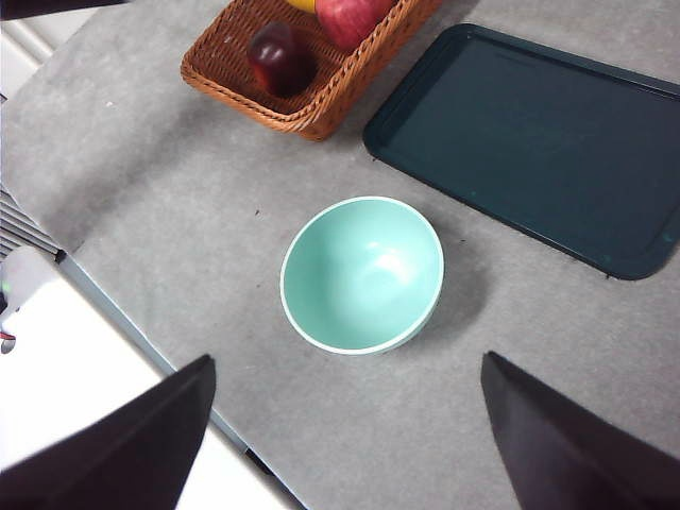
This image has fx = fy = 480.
fingertip-nearest of the dark tray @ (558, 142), the green bowl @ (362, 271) = green bowl
